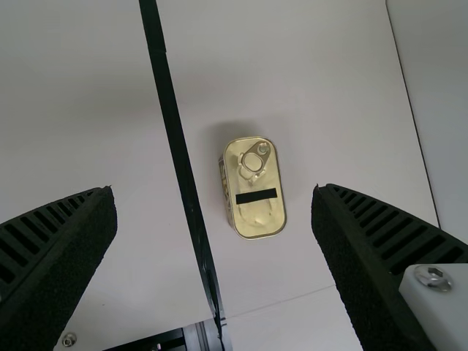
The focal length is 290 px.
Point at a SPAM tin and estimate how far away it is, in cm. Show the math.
Location: (256, 193)
Endpoints: (244, 138), (260, 238)
Span in the image = √((260 - 244)² + (238 - 138)²) = 101 px
Actual span ≈ 10.1 cm
Depth = focal length · actual span / span in the image = 290 · 10.1 / 101 = 29.0 cm
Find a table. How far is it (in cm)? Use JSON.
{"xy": [329, 88], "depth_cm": 36.3}
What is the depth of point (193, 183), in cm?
32.5
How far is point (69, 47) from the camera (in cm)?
30.9
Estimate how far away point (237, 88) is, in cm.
34.1
